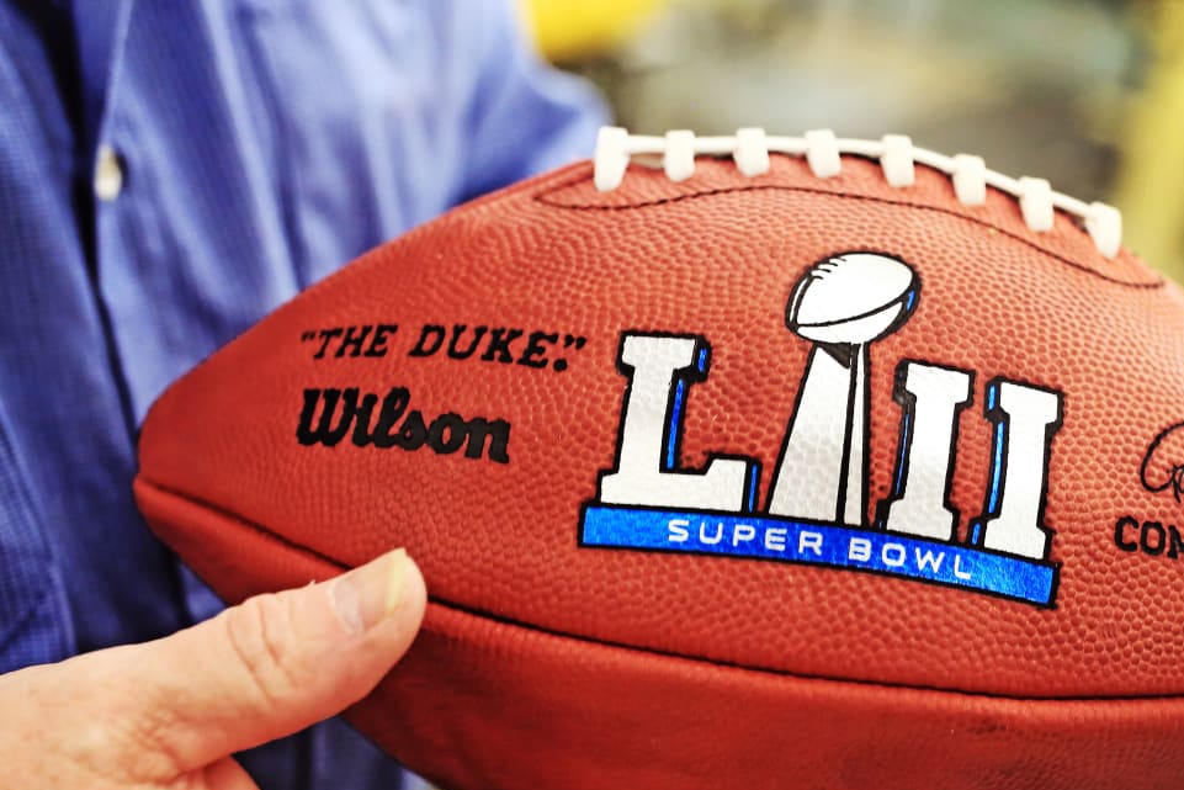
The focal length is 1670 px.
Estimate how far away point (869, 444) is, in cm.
33.1
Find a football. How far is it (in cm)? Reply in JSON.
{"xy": [801, 519], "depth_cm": 33.0}
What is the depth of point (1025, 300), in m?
0.356
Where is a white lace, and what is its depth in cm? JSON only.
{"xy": [827, 163], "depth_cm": 37.9}
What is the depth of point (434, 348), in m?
0.354
